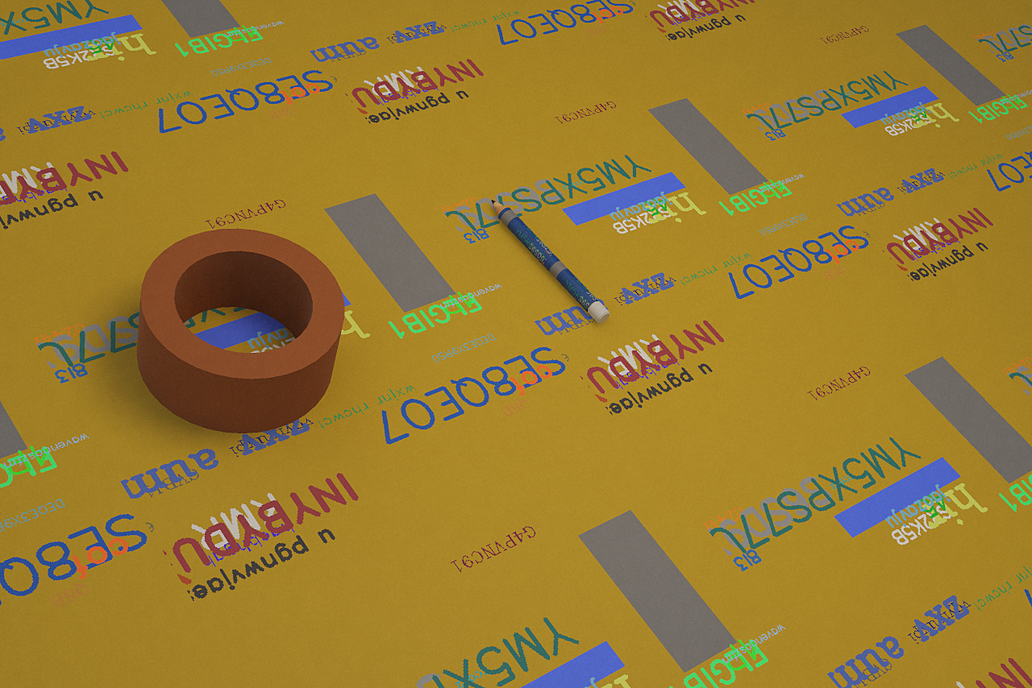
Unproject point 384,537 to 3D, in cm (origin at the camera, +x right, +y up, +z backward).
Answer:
(-7.1, -10.4, -80.3)

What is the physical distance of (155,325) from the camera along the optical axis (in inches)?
31.50

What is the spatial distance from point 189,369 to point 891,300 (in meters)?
0.493

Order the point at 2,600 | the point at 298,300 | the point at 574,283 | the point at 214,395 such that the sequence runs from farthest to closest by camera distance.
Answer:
1. the point at 574,283
2. the point at 298,300
3. the point at 214,395
4. the point at 2,600

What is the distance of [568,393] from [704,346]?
0.107 metres

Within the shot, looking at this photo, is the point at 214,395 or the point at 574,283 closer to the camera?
the point at 214,395

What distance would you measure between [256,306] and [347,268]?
70 mm

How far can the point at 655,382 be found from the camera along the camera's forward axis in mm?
924

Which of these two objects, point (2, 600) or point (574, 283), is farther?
point (574, 283)

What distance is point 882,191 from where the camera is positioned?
1104 mm

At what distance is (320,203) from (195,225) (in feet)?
0.274

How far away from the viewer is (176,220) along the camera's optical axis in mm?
920

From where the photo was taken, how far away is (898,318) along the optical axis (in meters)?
1.015

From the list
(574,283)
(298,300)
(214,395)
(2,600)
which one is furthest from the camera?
(574,283)

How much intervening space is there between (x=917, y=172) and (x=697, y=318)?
0.270 metres

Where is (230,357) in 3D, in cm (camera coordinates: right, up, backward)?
(-15.2, -0.7, -79.8)

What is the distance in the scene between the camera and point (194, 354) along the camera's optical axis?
2.603ft

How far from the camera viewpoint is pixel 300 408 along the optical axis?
83.4 cm

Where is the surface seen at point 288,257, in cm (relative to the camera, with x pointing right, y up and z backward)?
(-13.1, 5.0, -85.5)

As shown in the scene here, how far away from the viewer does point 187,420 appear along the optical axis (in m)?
0.823

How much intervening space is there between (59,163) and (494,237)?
0.912ft

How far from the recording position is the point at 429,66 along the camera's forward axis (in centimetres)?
107.7

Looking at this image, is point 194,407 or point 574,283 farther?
point 574,283
